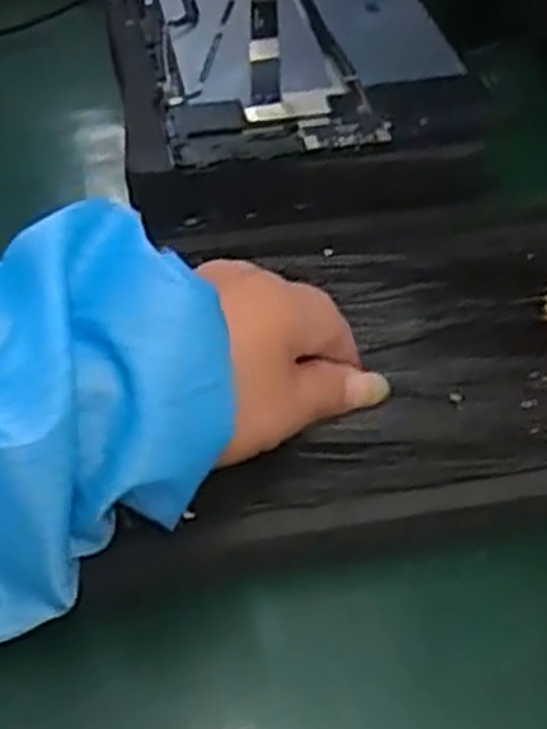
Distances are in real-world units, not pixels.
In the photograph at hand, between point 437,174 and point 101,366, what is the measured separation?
209mm

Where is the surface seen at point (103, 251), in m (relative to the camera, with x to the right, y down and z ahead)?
(-0.051, -0.034, 0.289)

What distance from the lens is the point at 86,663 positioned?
0.313m

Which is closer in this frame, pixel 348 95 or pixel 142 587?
pixel 142 587

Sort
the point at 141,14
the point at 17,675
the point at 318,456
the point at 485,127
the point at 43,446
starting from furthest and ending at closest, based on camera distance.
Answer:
the point at 141,14, the point at 485,127, the point at 318,456, the point at 17,675, the point at 43,446

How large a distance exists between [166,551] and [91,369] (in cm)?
7.6

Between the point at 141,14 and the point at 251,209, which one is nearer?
the point at 251,209

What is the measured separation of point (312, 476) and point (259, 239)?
128mm

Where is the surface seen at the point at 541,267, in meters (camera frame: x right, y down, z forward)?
(0.113, -0.041, 0.413)

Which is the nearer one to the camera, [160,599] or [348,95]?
[160,599]

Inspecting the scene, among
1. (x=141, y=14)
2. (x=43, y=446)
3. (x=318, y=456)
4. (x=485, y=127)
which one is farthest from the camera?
(x=141, y=14)

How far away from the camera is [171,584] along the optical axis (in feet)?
1.049

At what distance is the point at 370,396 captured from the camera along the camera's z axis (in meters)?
0.365

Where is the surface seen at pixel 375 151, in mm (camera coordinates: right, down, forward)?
(44, -92, 417)

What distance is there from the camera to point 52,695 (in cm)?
30.8

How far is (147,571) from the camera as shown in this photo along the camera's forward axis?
0.319m

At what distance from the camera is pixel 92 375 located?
0.278 meters

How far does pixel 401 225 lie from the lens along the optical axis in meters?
0.435

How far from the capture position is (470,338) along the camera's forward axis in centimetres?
39.2

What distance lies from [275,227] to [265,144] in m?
0.038

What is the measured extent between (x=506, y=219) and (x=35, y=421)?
257 mm

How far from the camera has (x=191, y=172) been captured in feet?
1.336

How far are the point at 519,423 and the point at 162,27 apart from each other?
0.263m
